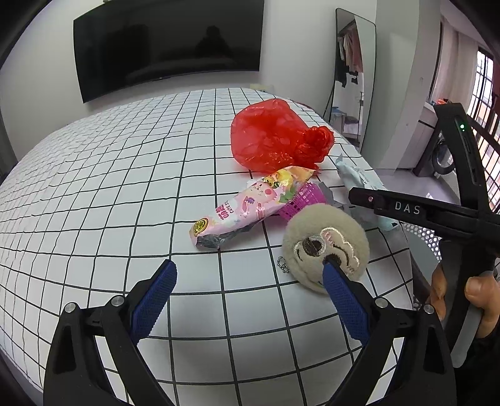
Moving the pale blue packet over to the pink snack bag at column 269, row 193 requires a horizontal shift in the frame to the left.
To reach the pale blue packet, the red plastic bag at column 269, row 138 would have to move horizontally in the image, toward the right.
